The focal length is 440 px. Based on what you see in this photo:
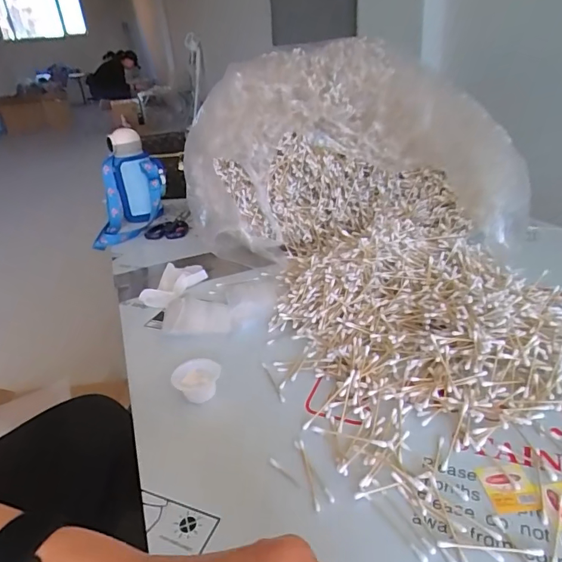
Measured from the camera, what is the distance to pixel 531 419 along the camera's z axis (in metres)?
0.418

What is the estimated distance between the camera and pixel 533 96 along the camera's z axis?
100.3cm

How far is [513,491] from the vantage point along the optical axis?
366 millimetres

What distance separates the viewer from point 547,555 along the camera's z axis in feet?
1.047

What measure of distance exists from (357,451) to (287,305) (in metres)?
0.245

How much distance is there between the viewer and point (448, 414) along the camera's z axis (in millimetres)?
439

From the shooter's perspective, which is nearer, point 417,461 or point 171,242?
point 417,461

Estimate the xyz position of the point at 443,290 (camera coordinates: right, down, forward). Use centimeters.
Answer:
(21.1, 1.3, 57.4)

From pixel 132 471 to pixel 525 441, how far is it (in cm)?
37.4

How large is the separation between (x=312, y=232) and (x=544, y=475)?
0.495 m

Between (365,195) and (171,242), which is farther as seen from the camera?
(171,242)

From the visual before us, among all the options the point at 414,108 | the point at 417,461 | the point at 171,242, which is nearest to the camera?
the point at 417,461

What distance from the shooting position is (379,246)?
0.632 meters

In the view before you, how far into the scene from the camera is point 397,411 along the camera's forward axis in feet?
1.467

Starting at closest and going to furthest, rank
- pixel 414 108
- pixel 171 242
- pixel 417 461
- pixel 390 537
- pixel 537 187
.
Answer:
1. pixel 390 537
2. pixel 417 461
3. pixel 414 108
4. pixel 171 242
5. pixel 537 187

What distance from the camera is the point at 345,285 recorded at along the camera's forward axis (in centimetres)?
58.5

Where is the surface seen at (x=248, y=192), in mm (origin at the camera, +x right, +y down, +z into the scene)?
(-57, -156, 780)

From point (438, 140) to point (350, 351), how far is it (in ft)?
1.601

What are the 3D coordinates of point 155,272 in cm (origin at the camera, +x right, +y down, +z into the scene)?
(-24.0, -1.7, 84.5)

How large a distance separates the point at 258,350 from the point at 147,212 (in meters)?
0.615

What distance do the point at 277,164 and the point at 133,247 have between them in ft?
1.220

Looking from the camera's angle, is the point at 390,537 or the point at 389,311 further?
the point at 389,311

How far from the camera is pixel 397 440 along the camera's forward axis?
415mm
